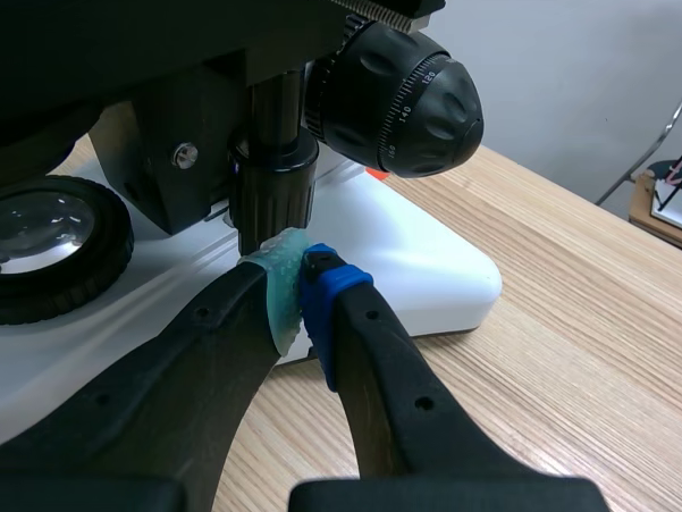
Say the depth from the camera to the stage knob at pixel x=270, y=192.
13.1 cm
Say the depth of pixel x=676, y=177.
90.7 cm
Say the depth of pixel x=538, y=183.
37.6 cm
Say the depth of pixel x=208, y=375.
8.4 cm
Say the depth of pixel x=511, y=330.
26.5 cm
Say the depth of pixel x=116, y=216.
17.0 cm
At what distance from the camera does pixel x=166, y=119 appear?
14.3 cm
